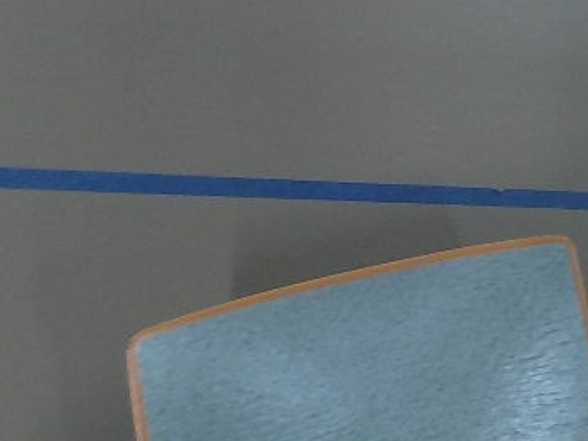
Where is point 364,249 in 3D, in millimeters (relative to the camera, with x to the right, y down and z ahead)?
(37, 15, 415)

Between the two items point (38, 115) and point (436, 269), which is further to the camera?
point (38, 115)

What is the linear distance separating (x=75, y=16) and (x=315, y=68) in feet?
0.397

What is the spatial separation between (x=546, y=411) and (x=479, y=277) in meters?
0.073

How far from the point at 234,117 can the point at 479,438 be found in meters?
0.203

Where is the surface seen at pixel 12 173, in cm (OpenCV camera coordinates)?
(-13.4, -2.2, 39.8)

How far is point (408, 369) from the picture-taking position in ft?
1.185

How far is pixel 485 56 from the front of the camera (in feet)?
1.427

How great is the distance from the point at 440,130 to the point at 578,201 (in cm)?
9.1

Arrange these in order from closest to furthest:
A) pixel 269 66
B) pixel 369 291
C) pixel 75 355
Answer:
pixel 369 291 → pixel 75 355 → pixel 269 66

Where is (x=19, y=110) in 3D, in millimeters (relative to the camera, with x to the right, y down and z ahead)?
(-132, -53, 402)

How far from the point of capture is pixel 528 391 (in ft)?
1.191

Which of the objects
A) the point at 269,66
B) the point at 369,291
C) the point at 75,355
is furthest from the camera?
the point at 269,66

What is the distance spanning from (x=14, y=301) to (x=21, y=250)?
0.024 m

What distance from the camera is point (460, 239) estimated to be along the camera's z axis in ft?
1.386

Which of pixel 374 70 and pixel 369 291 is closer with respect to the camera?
pixel 369 291

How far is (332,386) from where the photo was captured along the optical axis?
35.5 cm

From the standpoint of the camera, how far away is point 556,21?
44.2 cm

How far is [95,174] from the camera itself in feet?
1.321

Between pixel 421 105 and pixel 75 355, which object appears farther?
pixel 421 105

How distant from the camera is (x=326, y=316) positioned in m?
0.351

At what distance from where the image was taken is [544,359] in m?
0.361

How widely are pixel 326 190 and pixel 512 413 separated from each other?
5.85 inches
